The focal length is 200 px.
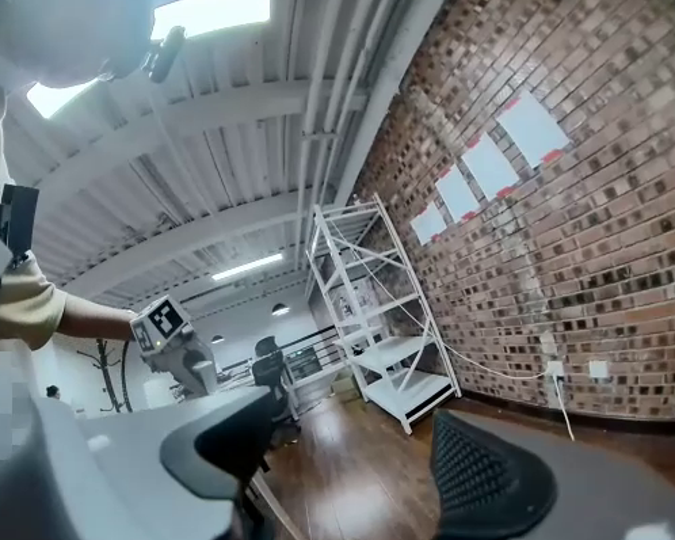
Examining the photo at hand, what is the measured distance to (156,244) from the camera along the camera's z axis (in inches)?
91.10

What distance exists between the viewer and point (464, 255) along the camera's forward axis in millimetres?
1173

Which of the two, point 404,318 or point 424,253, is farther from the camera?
point 404,318

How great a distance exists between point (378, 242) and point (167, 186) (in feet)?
7.83

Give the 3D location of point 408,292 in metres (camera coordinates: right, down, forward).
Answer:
(0.678, 0.206, 1.880)

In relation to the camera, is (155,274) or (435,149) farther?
(155,274)

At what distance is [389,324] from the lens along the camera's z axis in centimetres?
243.1

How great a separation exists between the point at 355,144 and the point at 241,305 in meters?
4.54

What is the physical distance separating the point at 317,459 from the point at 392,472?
0.74 meters

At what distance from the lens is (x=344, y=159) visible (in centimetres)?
227.9

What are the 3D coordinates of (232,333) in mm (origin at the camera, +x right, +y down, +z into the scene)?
(-2665, 1539, 4722)

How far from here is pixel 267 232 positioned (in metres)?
3.70

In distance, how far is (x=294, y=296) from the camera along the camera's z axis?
5347 mm

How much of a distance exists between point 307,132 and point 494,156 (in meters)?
1.41

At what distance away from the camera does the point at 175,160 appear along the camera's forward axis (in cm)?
162.8

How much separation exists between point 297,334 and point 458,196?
4.86 metres

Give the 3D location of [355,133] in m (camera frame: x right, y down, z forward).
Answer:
(0.170, -1.361, 1.880)

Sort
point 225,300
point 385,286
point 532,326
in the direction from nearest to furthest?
1. point 532,326
2. point 385,286
3. point 225,300

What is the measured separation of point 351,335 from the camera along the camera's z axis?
2678mm

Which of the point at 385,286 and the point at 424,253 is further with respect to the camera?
the point at 385,286

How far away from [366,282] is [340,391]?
4.856 ft

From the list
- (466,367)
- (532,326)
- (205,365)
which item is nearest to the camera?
(205,365)

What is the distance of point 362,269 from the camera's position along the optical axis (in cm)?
200.8
